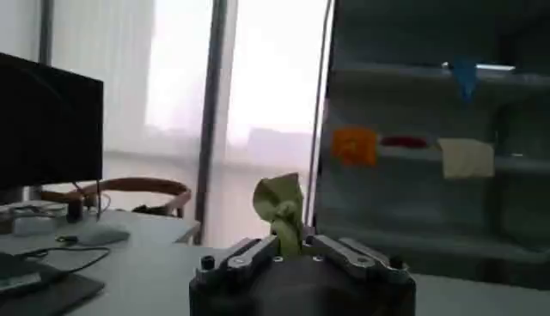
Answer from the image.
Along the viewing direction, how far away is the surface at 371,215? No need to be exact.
146 centimetres.

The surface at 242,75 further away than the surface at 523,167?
Yes.

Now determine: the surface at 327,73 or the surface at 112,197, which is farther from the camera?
The surface at 112,197.

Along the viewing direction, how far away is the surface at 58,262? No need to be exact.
52 centimetres.

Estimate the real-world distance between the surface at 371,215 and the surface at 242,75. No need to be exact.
114 centimetres.

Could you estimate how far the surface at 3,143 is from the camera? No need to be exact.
69 centimetres.

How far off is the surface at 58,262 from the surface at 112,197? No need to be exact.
147 centimetres.

